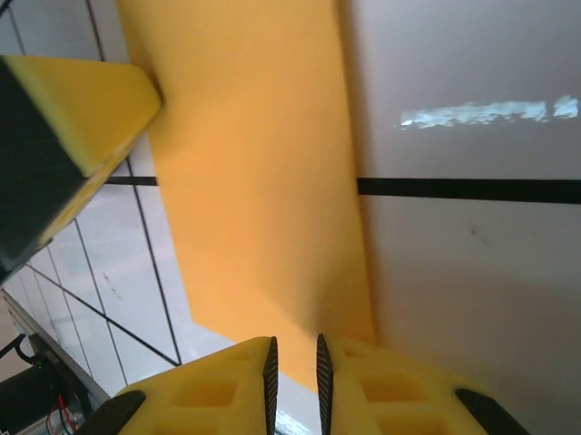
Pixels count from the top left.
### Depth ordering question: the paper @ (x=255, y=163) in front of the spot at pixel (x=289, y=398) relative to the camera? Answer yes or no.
yes

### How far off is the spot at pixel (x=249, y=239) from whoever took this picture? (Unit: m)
roughly 0.115 meters

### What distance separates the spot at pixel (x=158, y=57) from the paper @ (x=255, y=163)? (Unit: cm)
roughly 5.4 centimeters

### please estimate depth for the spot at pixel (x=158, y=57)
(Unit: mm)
roughly 120 millimeters

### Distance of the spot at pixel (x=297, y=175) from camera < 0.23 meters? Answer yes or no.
yes

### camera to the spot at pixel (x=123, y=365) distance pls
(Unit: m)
roughly 0.260 meters

